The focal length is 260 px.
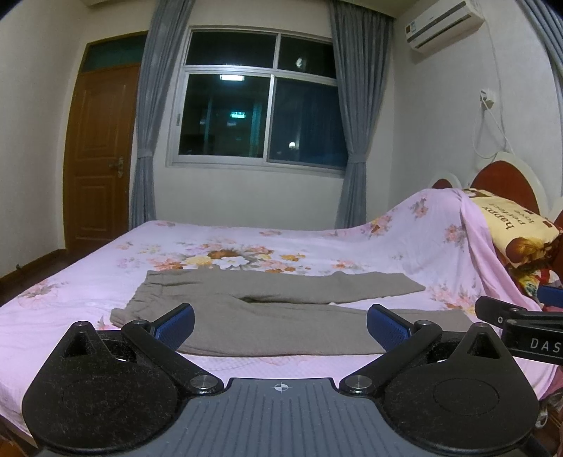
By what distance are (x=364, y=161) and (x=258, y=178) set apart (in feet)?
3.279

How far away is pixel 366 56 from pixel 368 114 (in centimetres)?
67.6

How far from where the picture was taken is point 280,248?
1.204 m

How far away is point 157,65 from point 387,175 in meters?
2.464

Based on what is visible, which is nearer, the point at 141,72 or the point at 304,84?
the point at 141,72

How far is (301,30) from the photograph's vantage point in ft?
6.683

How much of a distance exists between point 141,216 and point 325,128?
1.872 m

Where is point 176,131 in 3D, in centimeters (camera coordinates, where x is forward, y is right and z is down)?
(211.4, -95.4, -102.9)

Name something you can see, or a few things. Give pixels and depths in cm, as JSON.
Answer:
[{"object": "pink floral bedspread", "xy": [88, 281], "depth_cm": 61.7}]

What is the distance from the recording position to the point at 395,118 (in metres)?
2.334

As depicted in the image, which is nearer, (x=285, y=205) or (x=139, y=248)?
(x=139, y=248)

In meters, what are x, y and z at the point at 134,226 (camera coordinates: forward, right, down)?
(2.058, -1.286, -0.162)

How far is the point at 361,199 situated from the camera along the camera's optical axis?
2372mm

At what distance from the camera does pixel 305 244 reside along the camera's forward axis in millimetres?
1297

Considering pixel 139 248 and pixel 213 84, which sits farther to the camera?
pixel 213 84

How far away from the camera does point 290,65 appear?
216.3 centimetres

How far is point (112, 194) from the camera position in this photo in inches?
80.91

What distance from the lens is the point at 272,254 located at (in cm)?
109.0
